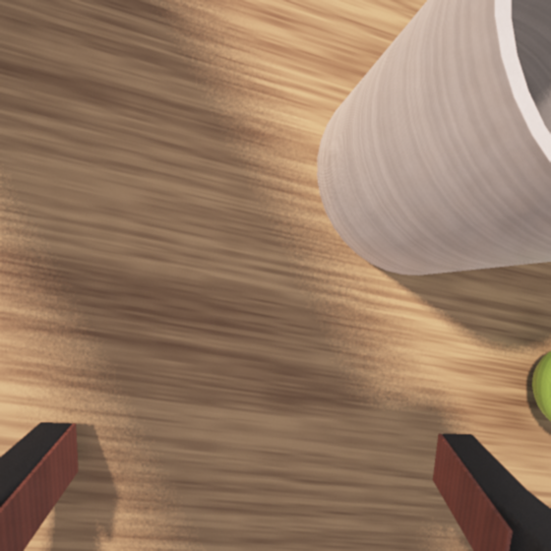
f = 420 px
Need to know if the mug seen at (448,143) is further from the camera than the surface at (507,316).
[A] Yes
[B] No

[B]

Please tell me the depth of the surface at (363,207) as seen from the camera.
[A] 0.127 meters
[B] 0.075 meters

[A]

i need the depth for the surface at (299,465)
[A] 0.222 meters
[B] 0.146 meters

[B]

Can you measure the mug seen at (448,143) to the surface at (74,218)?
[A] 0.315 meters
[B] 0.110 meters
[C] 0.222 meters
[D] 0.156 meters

[B]

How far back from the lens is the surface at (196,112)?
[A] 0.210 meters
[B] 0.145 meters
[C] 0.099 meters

[B]

